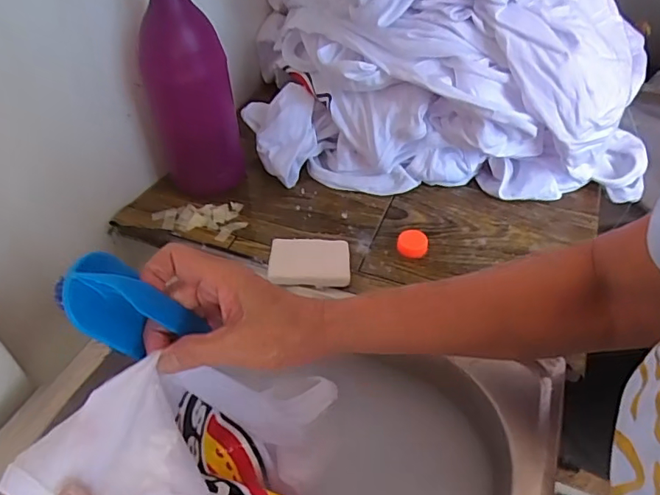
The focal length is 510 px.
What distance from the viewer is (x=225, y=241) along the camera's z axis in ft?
1.79

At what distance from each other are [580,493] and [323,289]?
100.1 cm

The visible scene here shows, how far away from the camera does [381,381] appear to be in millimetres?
485

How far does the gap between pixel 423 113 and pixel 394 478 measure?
0.36 metres

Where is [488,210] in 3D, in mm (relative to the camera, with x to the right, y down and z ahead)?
(182, -43, 590)

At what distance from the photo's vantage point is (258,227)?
0.57 metres

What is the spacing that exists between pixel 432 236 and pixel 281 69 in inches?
12.53

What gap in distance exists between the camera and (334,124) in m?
0.61

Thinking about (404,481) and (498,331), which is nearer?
(498,331)

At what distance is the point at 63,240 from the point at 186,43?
0.25 m

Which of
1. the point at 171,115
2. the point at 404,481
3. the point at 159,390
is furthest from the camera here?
the point at 171,115

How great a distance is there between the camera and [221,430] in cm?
42.5

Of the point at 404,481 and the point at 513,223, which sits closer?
the point at 404,481

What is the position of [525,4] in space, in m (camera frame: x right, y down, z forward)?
(0.185, -0.230, 0.484)

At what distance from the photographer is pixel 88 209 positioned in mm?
564

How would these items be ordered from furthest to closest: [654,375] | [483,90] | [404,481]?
[483,90], [404,481], [654,375]

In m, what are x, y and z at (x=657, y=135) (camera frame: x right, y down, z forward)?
(0.685, -0.234, 1.070)

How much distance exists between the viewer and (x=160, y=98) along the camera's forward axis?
0.55 meters

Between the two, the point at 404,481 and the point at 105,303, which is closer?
the point at 105,303

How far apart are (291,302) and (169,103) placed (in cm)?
32.3

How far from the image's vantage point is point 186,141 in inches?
22.92

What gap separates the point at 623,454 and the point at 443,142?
392 millimetres

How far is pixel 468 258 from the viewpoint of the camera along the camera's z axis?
53.2 cm
